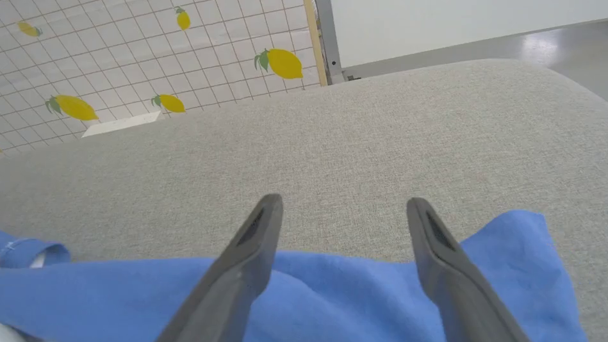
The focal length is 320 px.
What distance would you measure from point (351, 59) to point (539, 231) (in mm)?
925

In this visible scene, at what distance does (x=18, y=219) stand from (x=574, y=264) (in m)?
0.421

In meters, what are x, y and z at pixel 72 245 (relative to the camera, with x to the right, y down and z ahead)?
(-0.174, 0.056, 0.247)

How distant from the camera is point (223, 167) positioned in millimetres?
283

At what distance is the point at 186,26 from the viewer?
2.522 feet

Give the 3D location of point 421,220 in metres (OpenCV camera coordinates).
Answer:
(0.035, 0.015, 0.091)

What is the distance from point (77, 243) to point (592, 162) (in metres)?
0.396

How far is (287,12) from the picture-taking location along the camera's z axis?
29.54 inches

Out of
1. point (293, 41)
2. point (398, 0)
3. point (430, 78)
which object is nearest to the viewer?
point (430, 78)

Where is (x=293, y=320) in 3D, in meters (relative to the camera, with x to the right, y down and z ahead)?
(-0.005, 0.073, 0.152)

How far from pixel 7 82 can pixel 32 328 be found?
3.151 ft

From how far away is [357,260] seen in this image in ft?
0.543

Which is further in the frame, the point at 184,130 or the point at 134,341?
the point at 184,130

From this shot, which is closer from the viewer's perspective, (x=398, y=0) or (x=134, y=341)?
(x=134, y=341)

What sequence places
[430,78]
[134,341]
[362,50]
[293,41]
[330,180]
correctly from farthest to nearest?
[362,50] → [293,41] → [430,78] → [330,180] → [134,341]

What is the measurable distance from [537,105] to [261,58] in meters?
0.675

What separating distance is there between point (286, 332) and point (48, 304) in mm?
131

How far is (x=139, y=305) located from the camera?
172 millimetres

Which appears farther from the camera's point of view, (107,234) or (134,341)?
(107,234)

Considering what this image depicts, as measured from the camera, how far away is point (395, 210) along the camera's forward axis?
205 millimetres

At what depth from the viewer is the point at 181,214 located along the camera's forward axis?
0.248 metres

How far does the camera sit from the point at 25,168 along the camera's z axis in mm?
367

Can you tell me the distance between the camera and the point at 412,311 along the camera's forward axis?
0.471 ft
